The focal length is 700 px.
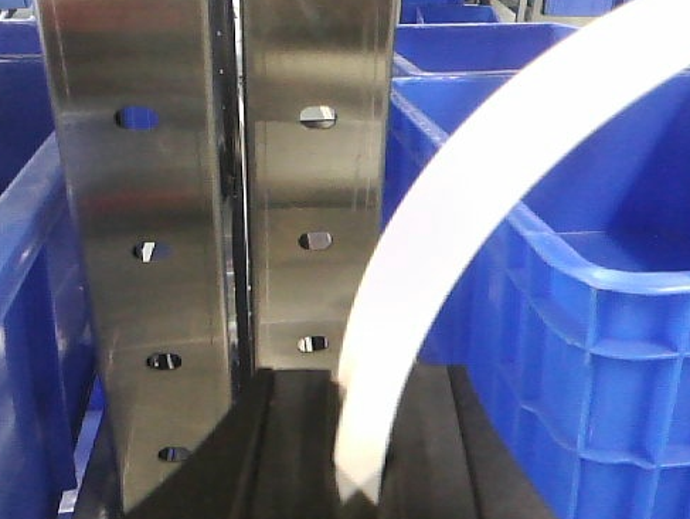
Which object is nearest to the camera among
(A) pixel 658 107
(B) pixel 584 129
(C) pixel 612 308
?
(B) pixel 584 129

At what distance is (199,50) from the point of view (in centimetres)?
19.4

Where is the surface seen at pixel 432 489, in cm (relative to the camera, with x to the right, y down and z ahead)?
(1.0, 2.6, 8.1)

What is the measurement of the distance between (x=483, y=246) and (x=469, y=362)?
0.07 m

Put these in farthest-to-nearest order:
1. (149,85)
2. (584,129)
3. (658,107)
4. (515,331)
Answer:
1. (658,107)
2. (515,331)
3. (149,85)
4. (584,129)

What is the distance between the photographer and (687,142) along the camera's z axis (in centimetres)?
64.4

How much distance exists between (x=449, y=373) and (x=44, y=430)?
9.15 inches

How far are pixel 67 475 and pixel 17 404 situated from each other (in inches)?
3.36

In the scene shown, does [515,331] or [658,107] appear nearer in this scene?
[515,331]

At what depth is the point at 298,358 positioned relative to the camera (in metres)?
0.32

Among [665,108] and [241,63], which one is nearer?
[241,63]

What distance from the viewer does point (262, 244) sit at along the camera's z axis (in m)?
0.24

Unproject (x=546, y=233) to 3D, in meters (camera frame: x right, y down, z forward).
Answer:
(0.082, -0.011, 0.284)

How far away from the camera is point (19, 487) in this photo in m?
0.26

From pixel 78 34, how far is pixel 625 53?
0.512 feet

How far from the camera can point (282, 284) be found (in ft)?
0.81

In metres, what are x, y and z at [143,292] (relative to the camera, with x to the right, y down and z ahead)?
(-0.068, 0.011, 0.237)

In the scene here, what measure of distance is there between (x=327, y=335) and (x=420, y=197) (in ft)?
0.68

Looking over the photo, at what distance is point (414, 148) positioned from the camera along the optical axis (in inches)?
18.45

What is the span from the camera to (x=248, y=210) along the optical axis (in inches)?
9.24

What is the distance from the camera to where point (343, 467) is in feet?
0.30

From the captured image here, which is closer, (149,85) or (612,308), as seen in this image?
(149,85)

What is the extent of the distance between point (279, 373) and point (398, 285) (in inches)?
0.93
